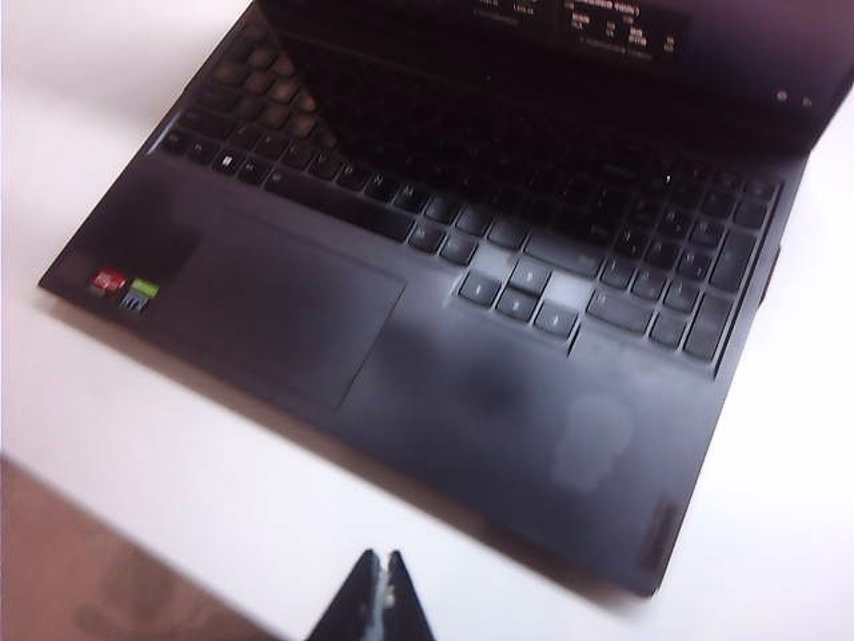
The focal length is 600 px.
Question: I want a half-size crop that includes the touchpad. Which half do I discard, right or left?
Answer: Right

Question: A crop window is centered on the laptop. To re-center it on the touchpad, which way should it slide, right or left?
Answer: Left

